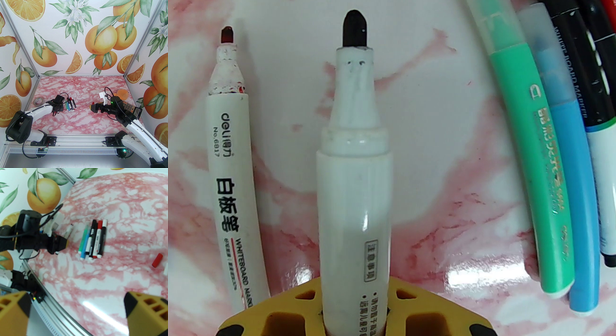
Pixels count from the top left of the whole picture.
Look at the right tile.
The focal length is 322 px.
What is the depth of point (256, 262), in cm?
10.2
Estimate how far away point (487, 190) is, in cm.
10.6
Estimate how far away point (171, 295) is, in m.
0.120
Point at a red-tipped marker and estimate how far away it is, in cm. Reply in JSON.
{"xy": [231, 154], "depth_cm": 9.8}
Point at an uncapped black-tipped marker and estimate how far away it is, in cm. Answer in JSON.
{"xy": [354, 172], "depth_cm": 5.4}
